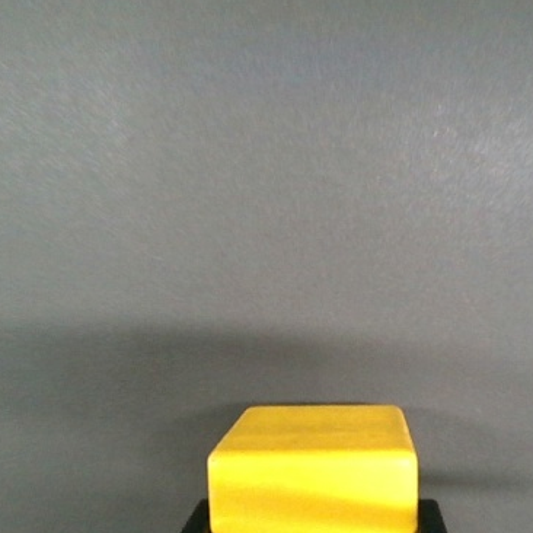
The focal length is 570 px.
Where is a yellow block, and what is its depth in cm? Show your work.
Pixel: (312, 481)
Endpoints: (212, 526), (416, 523)
Size in pixels = √((416 − 212)² + (526 − 523)²) = 204 px
Real size ≈ 4.9 cm
Distance = focal length × real size ÷ size in pixels = 570 × 4.9 ÷ 204 = 13.7 cm
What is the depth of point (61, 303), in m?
0.193
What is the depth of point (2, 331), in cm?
19.5
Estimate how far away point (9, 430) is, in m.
0.200
